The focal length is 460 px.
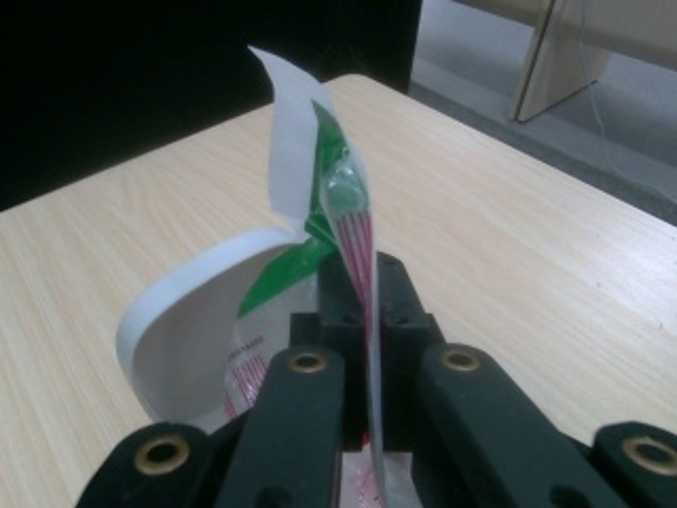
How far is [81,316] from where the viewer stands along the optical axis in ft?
1.092

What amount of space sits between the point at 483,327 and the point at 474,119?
1.498 meters

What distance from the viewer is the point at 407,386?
79 millimetres

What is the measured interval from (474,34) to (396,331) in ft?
7.957

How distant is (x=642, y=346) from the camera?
0.327 meters

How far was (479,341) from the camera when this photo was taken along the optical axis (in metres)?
0.326

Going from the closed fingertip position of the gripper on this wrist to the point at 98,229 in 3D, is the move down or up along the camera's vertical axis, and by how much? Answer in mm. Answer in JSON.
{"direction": "up", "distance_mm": 28}

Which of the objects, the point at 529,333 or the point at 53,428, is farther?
the point at 529,333

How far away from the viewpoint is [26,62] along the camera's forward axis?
2.470 ft

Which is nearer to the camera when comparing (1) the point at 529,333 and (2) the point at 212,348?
(2) the point at 212,348

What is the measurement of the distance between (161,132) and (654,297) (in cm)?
93.0

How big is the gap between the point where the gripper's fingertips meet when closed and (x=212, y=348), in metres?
0.060

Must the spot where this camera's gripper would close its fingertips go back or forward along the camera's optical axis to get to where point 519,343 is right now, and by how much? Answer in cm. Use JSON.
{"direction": "forward", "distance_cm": 21.3}

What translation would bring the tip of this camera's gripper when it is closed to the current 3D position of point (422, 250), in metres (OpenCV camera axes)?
(0.066, -0.009, 0.273)

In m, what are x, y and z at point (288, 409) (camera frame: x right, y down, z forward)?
(-0.007, 0.020, 0.060)

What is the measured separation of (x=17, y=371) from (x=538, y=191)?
45.2cm

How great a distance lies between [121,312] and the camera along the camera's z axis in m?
0.337

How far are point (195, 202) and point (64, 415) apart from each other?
0.212 meters

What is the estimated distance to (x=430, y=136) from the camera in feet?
1.651

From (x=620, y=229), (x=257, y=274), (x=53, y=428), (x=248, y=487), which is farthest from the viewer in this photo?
(x=620, y=229)

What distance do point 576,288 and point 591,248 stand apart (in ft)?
0.166

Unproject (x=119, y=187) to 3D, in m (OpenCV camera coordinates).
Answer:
(-0.215, -0.065, 0.438)

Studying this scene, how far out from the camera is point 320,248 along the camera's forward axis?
0.112 m

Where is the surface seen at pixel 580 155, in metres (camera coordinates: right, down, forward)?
(0.782, -0.319, 1.530)

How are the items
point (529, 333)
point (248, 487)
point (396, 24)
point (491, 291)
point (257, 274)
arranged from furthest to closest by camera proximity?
point (396, 24), point (491, 291), point (529, 333), point (257, 274), point (248, 487)

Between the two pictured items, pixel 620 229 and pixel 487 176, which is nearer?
pixel 620 229

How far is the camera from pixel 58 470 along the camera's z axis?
258 mm
